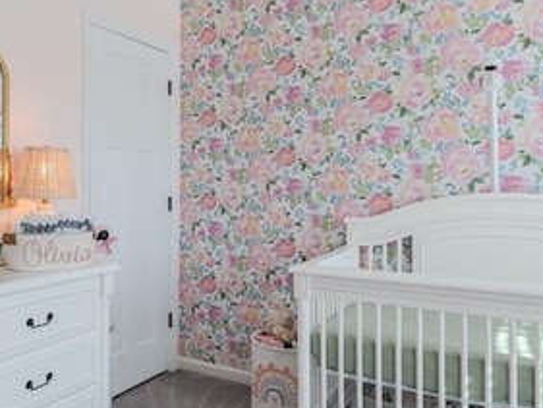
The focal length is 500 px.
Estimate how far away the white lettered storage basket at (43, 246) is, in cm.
185.7
